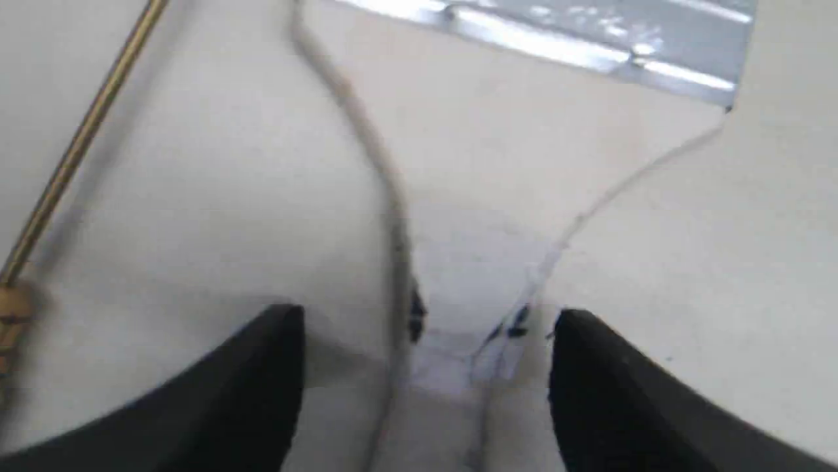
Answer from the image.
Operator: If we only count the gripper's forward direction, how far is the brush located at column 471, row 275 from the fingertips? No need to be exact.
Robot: To be level with the brush located at column 471, row 275, the gripper must still advance 0.01 m.
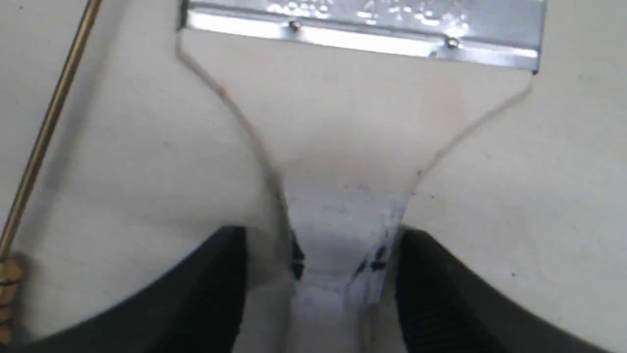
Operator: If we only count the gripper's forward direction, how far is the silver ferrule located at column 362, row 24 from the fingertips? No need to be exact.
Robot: To be level with the silver ferrule located at column 362, row 24, the gripper must still advance 0.02 m.
